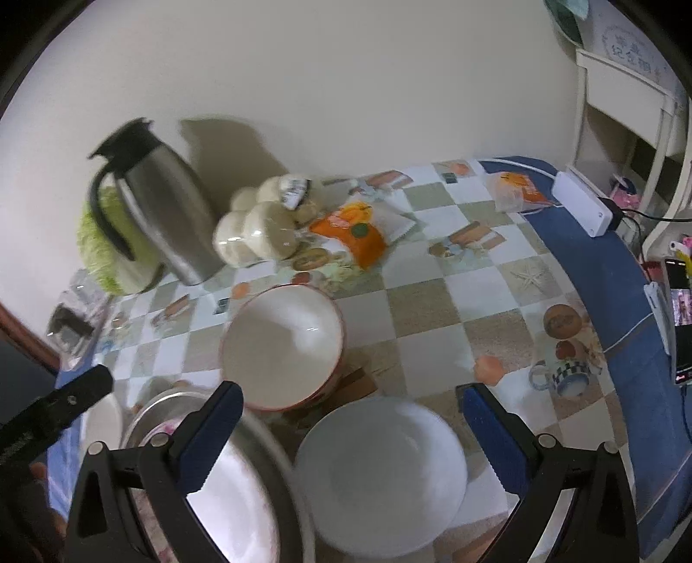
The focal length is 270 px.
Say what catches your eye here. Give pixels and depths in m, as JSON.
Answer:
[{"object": "red-rimmed white bowl", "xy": [281, 342], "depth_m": 0.271}, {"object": "plain white bowl", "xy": [381, 477], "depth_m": 0.177}]

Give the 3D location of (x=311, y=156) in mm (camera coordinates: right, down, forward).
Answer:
(-65, -245, 386)

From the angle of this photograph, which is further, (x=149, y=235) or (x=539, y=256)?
(x=149, y=235)

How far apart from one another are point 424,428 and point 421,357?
0.081 meters

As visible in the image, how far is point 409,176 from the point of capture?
15.62 inches

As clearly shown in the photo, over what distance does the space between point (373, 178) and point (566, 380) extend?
397 millimetres

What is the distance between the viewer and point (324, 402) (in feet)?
0.767

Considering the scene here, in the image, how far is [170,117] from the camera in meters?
0.270

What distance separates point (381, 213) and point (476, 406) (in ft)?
0.864

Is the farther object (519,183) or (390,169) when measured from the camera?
(390,169)

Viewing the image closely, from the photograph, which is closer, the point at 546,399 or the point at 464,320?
the point at 546,399

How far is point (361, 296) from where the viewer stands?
0.290 meters

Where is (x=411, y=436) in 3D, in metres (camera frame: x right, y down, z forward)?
(0.046, 0.098, 0.179)

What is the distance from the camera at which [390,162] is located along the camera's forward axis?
404 mm

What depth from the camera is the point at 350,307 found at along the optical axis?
285mm

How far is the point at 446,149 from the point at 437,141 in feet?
0.074

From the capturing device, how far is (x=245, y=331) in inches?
9.35

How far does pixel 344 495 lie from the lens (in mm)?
166
